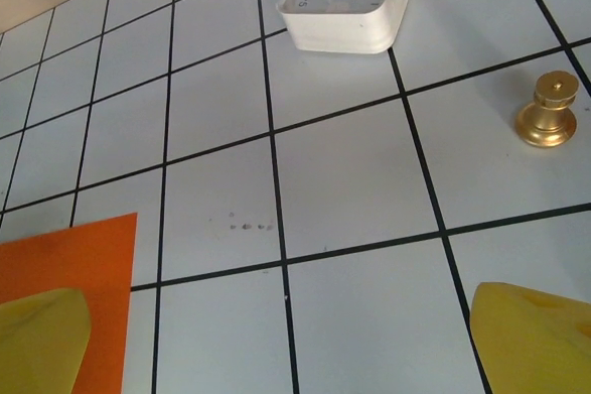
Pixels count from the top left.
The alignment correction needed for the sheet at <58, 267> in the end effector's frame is 18.4 cm to the left and 16.2 cm down.
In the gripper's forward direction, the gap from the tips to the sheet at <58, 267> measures 19.5 cm.
